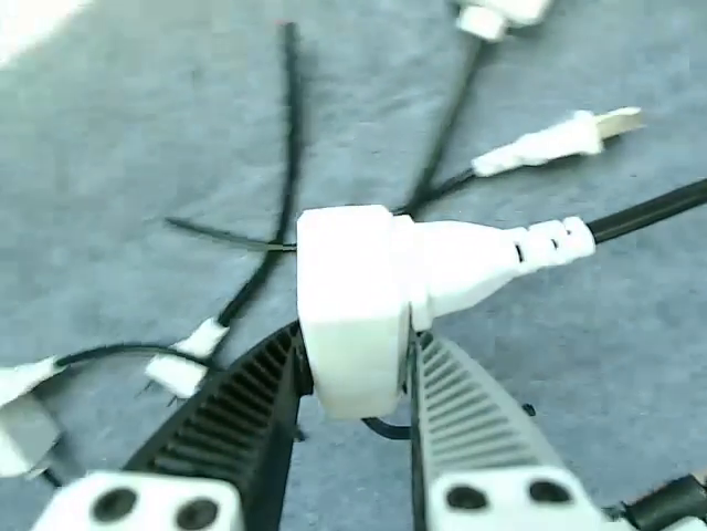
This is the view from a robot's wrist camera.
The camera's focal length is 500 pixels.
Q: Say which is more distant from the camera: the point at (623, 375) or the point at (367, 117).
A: point at (623, 375)
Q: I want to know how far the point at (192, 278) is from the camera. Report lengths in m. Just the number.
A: 0.210
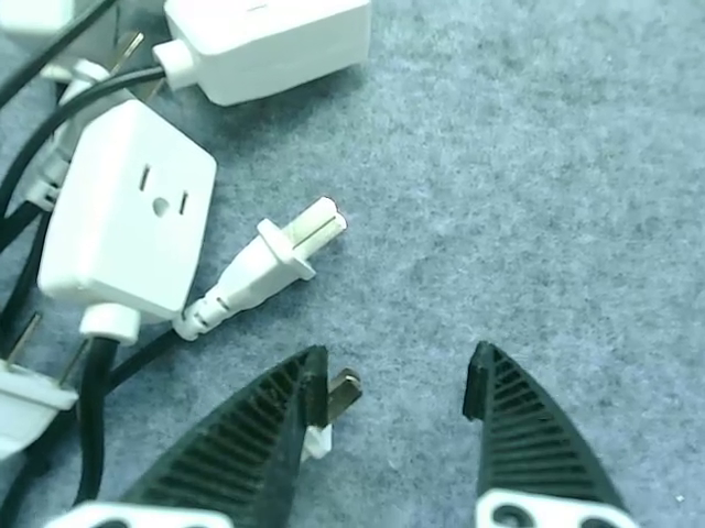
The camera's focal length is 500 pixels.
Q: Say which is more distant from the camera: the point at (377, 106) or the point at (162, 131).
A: point at (377, 106)
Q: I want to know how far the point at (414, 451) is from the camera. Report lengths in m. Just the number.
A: 0.140
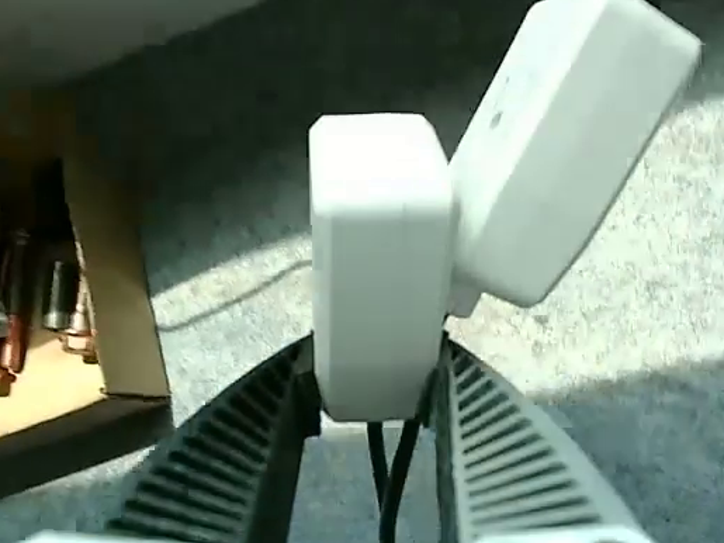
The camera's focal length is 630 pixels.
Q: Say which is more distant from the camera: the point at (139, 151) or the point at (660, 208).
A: point at (139, 151)
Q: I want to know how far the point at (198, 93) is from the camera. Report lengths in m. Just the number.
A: 0.340
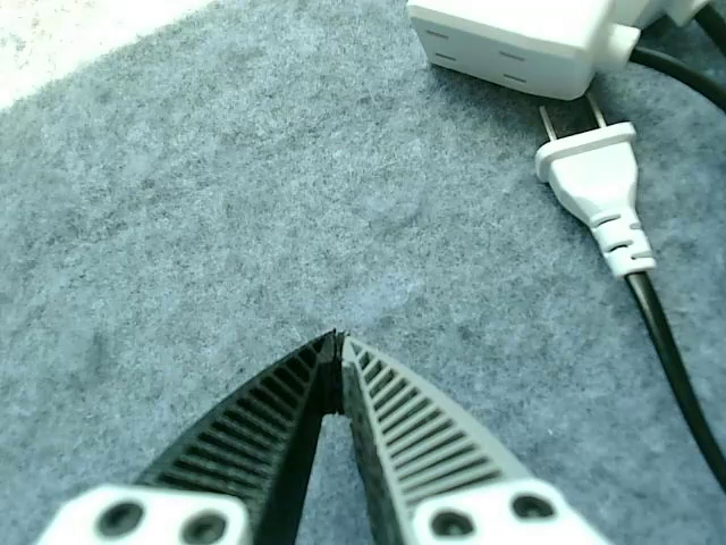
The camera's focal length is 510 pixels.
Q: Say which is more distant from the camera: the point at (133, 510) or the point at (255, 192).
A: point at (255, 192)
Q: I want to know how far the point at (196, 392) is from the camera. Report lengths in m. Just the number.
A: 0.149
